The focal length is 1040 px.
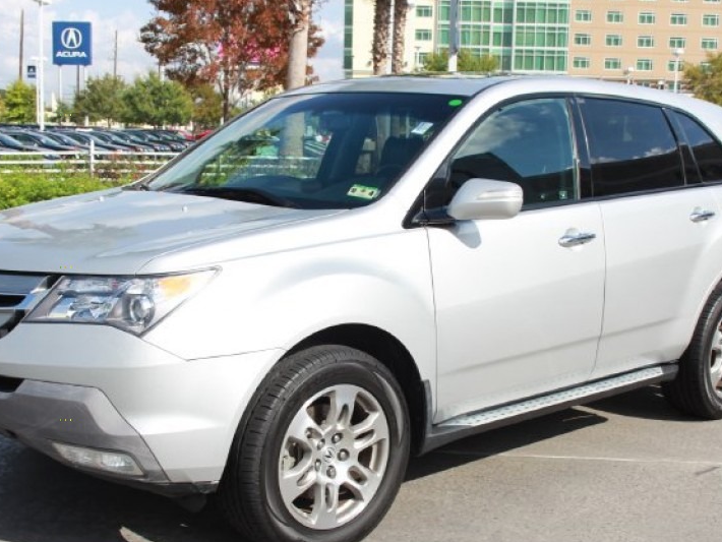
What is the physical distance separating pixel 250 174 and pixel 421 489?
1657 millimetres

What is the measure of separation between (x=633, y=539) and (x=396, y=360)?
1.22m

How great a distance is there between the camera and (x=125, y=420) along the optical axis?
3535 millimetres

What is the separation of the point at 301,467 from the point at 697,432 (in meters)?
2.83

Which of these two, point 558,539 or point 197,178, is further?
point 197,178

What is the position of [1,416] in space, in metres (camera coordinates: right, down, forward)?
(-1.28, 0.52, 3.71)

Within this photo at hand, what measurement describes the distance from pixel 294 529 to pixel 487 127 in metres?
1.97

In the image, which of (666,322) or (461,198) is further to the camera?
(666,322)

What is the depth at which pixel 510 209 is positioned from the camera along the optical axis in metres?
4.26

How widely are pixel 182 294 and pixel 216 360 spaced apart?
26cm

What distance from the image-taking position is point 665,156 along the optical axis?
5550 millimetres

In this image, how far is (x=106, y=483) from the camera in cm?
480

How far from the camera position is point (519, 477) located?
500 centimetres

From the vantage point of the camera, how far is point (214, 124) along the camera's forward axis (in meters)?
60.6

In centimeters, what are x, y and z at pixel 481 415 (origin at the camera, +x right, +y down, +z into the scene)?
(53, 63, 454)

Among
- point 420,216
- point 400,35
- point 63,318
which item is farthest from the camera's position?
point 400,35

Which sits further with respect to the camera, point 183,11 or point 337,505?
point 183,11

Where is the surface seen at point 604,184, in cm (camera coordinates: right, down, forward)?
(119, -42, 510)

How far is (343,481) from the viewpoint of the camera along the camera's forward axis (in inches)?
158

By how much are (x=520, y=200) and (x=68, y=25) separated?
2178 cm

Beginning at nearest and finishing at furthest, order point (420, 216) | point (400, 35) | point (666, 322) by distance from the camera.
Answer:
1. point (420, 216)
2. point (666, 322)
3. point (400, 35)

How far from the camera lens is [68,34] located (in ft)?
79.5

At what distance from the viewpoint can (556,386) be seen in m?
4.90
